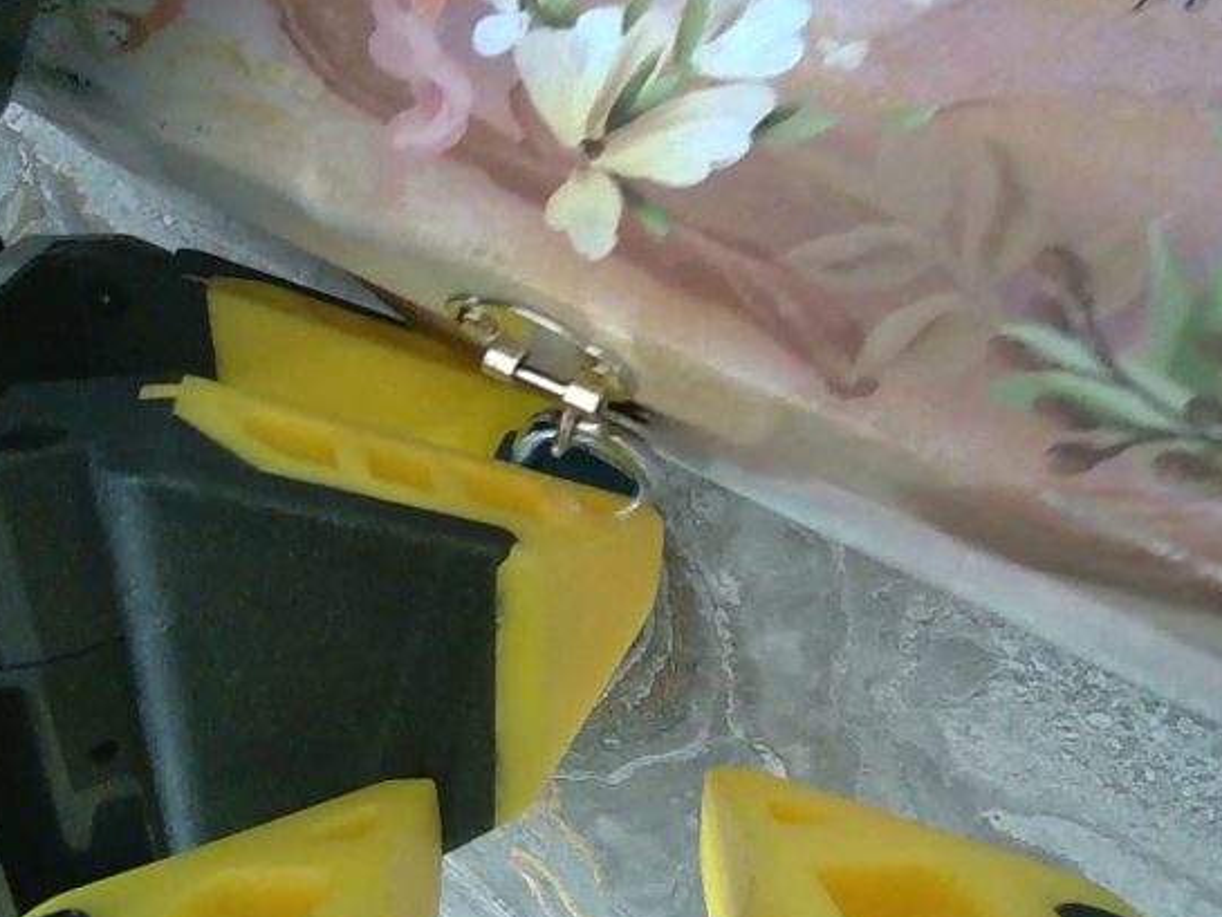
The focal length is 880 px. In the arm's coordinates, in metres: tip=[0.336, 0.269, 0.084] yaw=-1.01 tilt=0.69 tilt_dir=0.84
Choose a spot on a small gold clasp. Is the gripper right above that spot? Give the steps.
Small gold clasp: at (525, 355)
Where the gripper would land: (652, 761)
Offset right in the image ≈ -0.004 m
Offset up in the image ≈ 0.051 m
Image right, in the arm's axes = (cos(yaw), sin(yaw)) = (cos(-1.01), sin(-1.01)) = (0.532, -0.847)
Image up, in the arm's axes = (-sin(yaw), cos(yaw)) = (0.847, 0.532)
Move = offset right × image right + offset up × image up = -0.004 × (0.532, -0.847) + 0.051 × (0.847, 0.532) = (0.041, 0.031) m
Goal = tip + move = (0.336, 0.269) + (0.041, 0.031) = (0.377, 0.300) m
Length of the move = √(0.041² + 0.031²) = 0.051 m
Lined up (within 0.02 m)? 0.051 ≥ 0.02, so no
